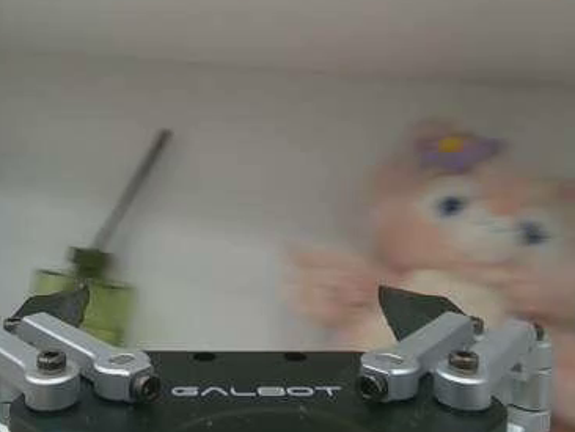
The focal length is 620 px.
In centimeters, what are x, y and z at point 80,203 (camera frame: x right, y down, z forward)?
(-2.6, -0.2, 7.7)

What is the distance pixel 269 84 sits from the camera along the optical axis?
7.2 centimetres

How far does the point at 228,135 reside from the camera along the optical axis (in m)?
0.072

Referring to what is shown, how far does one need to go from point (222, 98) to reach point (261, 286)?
0.023 metres

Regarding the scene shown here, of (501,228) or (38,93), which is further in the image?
(38,93)

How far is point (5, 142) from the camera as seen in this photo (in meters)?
0.081

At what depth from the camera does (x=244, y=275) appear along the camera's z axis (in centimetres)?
7.1

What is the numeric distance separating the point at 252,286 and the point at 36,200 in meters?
0.032

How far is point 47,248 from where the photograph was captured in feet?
0.256

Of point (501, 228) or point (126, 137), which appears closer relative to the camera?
point (501, 228)

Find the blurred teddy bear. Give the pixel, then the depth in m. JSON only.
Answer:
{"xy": [479, 248], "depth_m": 0.055}

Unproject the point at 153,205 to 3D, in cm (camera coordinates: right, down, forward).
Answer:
(-1.6, -0.1, 7.4)

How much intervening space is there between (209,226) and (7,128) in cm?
3.4

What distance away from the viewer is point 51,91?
0.260ft

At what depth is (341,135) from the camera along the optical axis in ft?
0.228

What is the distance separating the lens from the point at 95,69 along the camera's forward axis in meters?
0.077
